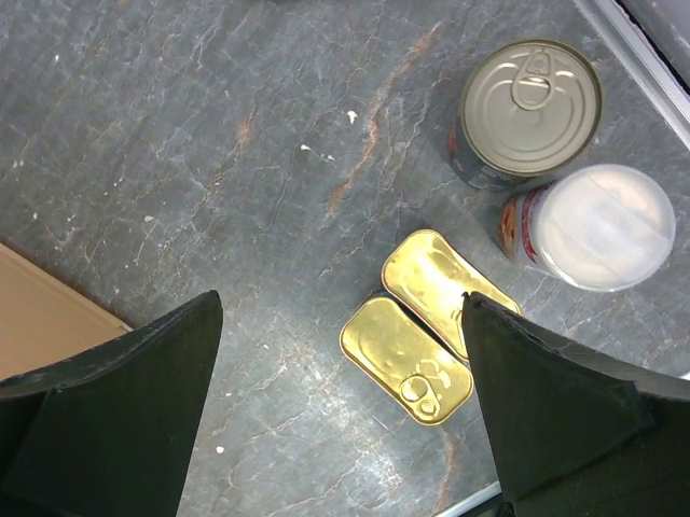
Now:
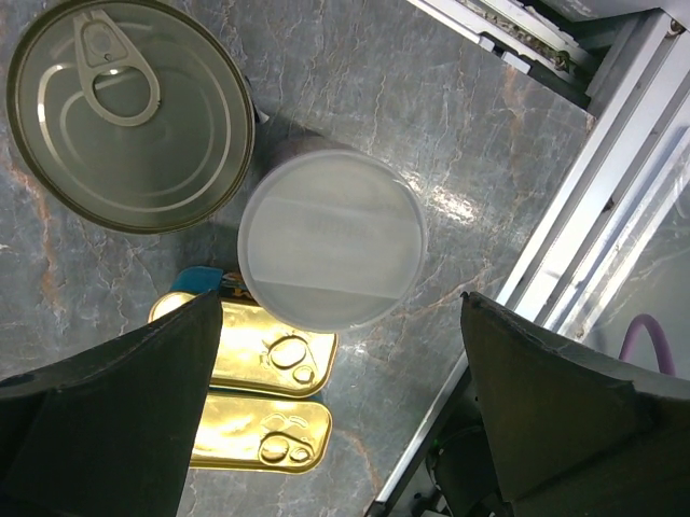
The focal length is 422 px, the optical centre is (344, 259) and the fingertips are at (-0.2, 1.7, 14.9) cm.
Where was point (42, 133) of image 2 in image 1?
[477, 91]
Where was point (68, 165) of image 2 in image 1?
[477, 113]
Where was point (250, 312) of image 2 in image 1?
[469, 275]
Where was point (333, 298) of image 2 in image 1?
[584, 258]
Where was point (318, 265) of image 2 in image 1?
[588, 231]
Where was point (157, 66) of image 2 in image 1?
[559, 86]
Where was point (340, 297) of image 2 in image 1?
[588, 259]
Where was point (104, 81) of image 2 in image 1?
[526, 81]
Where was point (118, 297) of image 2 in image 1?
[369, 227]
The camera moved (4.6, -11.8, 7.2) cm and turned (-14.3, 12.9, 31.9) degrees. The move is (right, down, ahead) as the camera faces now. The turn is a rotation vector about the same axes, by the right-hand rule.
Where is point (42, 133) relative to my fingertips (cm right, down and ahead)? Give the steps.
Match in image 1: (477, 91)
Lens distortion: small
Corrected for the turn = (477, 91) rotated by (14.3, -12.9, -31.9) degrees = (242, -65)
Parallax in x = 242 - 42 = 200 px
Pixels from centre = 242 - 344 = -102 px
Depth = (focal length × move right - pixels from centre × move ahead) / parallax = (422 × 4.6 - (-102) × 7.2) / 200 = (1941.2 - (-734.4)) / 200 = 2675.6 / 200 = 13.4 cm
Right of the camera ≈ -9.8 cm
Down from the camera ≈ -4.1 cm
Offset = (right, down, depth) - fingertips = (-9.8, -4.1, 13.4) - (-0.2, 1.7, 14.9) = (-9.6, -5.8, -1.5) cm
Between the fingers? no
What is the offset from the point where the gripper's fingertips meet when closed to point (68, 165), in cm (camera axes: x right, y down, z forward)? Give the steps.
Match in image 1: (477, 113)
Lens distortion: small
Corrected for the turn = (477, 113) rotated by (14.3, -12.9, -31.9) degrees = (256, -39)
Parallax in y = -39 - 165 = -204 px
Pixels from centre = -39 - 259 = -298 px
Depth = (focal length × move down - pixels from centre × move ahead) / parallax = (422 × (-11.8) - (-298) × 7.2) / (-204) = (-4979.6 - (-2145.6)) / (-204) = -2834 / (-204) = 13.9 cm
Right of the camera ≈ -9.2 cm
Down from the camera ≈ -3.2 cm
Offset = (right, down, depth) - fingertips = (-9.2, -3.2, 13.9) - (-0.2, 1.7, 14.9) = (-9.0, -4.9, -1.0) cm
Between the fingers? no
